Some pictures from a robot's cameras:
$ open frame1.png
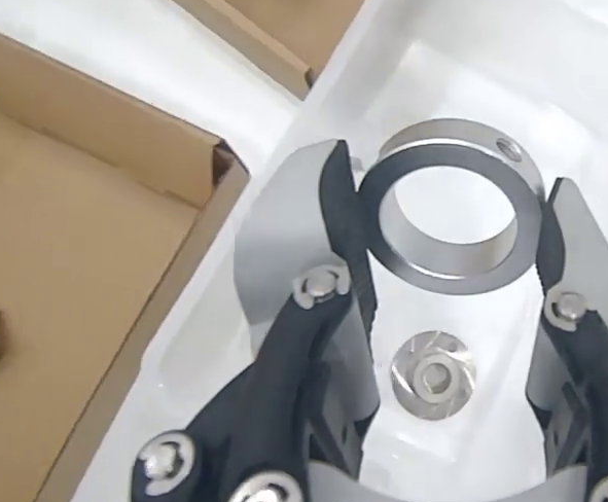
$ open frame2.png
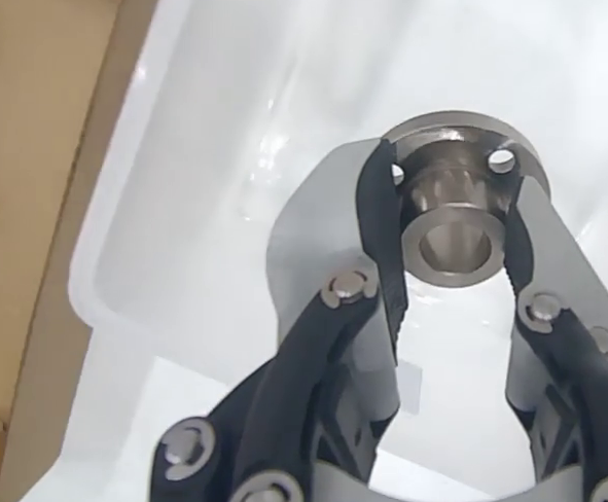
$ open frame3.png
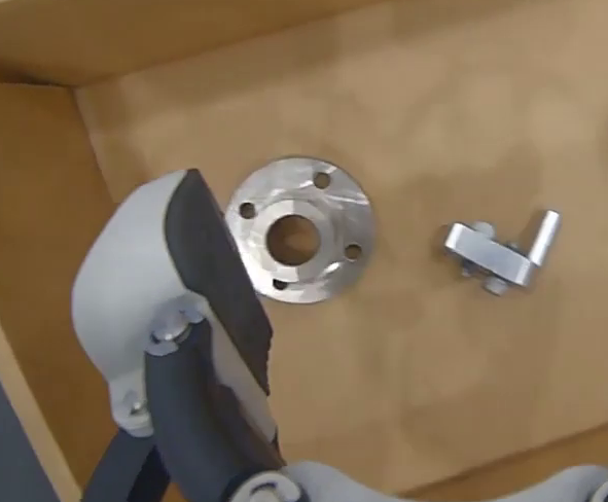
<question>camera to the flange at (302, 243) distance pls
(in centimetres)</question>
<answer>20.3</answer>
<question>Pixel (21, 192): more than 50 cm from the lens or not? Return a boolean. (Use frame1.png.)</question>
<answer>false</answer>
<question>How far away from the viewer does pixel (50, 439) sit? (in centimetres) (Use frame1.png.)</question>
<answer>36.2</answer>
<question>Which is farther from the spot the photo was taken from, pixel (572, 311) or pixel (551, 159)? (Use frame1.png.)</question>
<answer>pixel (551, 159)</answer>
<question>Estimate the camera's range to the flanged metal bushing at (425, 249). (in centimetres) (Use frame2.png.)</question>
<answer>13.2</answer>
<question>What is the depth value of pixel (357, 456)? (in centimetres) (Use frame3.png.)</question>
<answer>22.6</answer>
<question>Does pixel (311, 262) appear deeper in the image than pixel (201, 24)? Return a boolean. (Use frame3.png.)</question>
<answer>true</answer>
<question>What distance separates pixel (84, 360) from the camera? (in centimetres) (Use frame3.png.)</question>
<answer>17.4</answer>
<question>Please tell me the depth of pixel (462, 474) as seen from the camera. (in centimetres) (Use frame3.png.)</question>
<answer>21.8</answer>
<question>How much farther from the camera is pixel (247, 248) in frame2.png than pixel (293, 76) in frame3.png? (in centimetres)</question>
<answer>9.0</answer>
